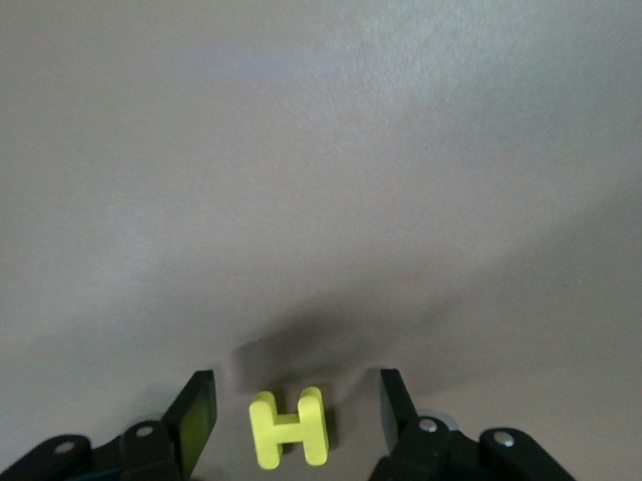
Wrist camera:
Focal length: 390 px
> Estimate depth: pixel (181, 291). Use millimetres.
~162 mm.
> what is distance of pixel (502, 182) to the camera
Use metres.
~0.148 m.
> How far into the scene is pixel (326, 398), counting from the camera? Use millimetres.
~164 mm.
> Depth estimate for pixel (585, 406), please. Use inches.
~6.2 in.
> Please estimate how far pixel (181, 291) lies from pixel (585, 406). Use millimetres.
~174 mm.
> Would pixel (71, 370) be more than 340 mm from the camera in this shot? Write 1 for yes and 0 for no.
0
